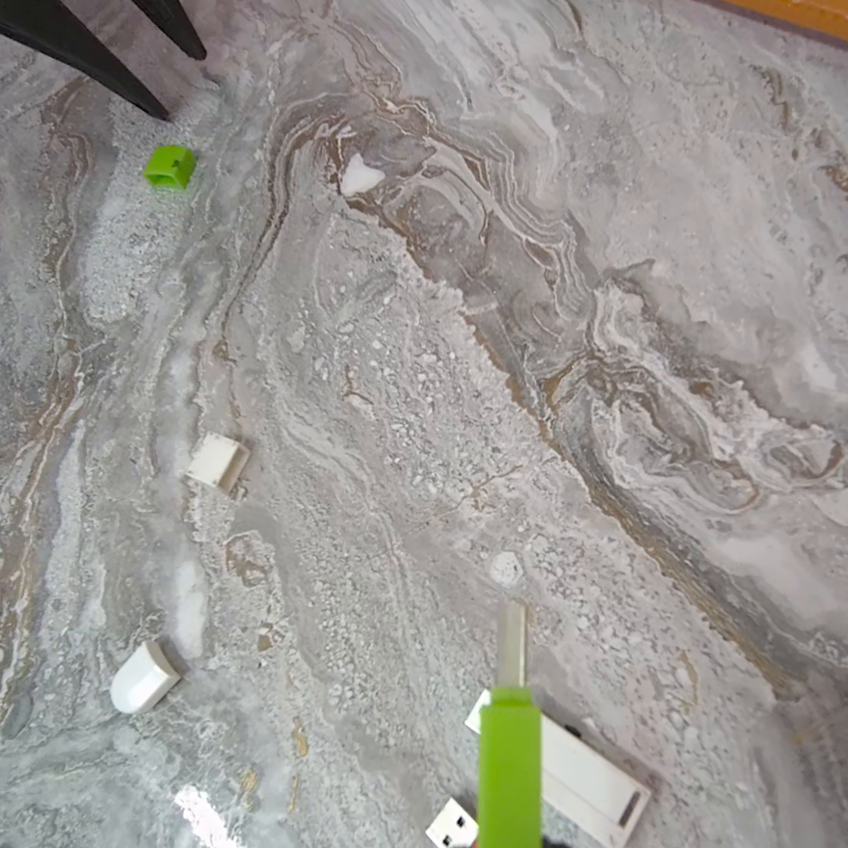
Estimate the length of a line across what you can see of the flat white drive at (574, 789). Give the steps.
Real span ≈ 1.8 cm
Edges: (559, 811), (600, 754)
Span in pixels = √((600 − 559)² + (811 − 754)²) = 70 px
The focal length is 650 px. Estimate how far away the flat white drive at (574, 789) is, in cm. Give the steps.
Distance from the camera = focal length × real span ÷ span in pixels = 650 × 1.8 ÷ 70 = 16.7 cm
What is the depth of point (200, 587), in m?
0.230
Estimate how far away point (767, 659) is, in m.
0.182
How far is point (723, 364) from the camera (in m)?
0.213
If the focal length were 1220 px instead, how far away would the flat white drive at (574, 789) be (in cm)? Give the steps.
Distance from the camera = focal length × real span ÷ span in pixels = 1220 × 1.8 ÷ 70 = 31.4 cm
